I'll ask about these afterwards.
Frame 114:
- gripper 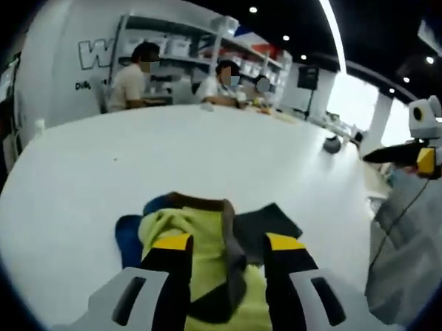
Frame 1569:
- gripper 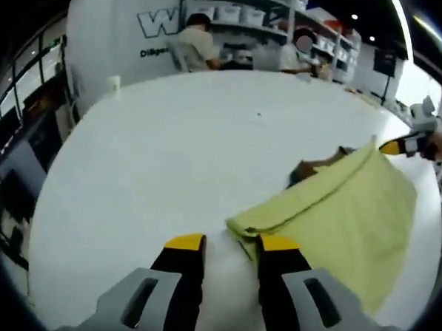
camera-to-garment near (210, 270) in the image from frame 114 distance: 0.14 m
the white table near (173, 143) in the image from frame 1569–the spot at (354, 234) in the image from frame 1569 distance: 0.28 m
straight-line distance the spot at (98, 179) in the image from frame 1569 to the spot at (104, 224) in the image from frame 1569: 0.08 m
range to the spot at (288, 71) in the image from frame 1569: 1.19 m
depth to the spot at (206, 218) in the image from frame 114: 0.20 m
